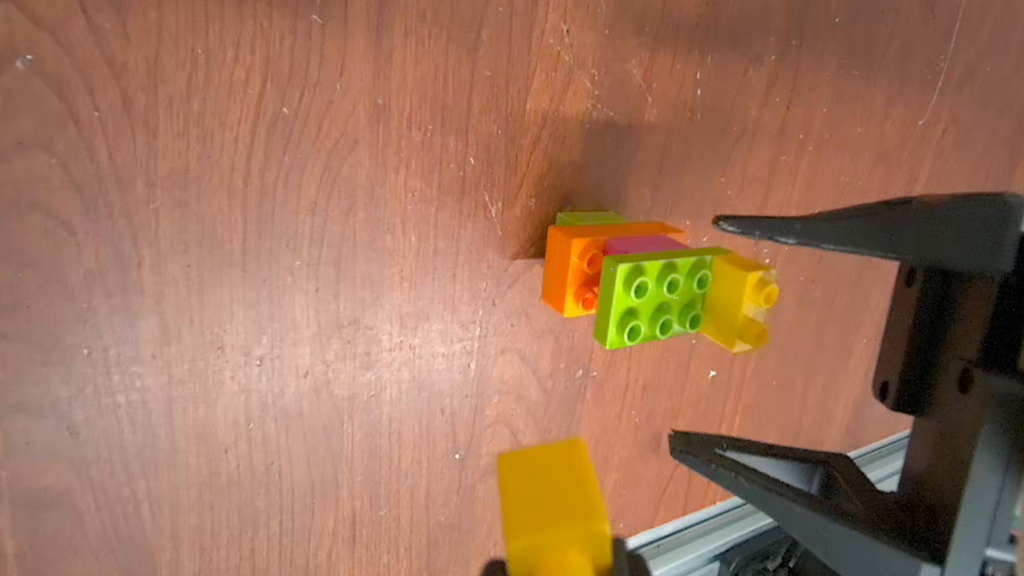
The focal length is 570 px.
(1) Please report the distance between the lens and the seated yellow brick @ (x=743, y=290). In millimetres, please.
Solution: About 224 millimetres.
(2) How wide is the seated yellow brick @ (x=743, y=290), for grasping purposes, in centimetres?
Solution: About 2.5 centimetres.
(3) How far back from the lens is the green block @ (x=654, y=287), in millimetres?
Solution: About 225 millimetres.
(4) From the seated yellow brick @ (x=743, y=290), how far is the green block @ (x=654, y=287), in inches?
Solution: About 1.4 inches.
